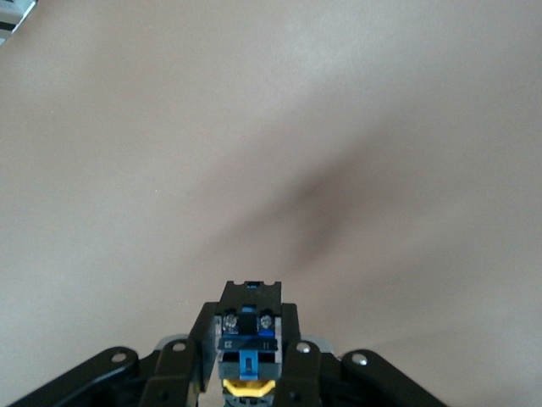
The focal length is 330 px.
- Along the viewing direction, how far away is the spot at pixel column 388, row 250?
- 0.388 m
- Could you figure out which of the spot at pixel column 290, row 270 and the spot at pixel column 276, row 135 is farther away?
- the spot at pixel column 290, row 270
- what depth is the spot at pixel column 88, row 80 at
- 0.375 m
- Do you think the spot at pixel column 433, row 371 or the spot at pixel column 377, row 191 is closer to the camera?
- the spot at pixel column 377, row 191
- For this image, determine the depth of the spot at pixel column 356, row 375.
- 0.102 m
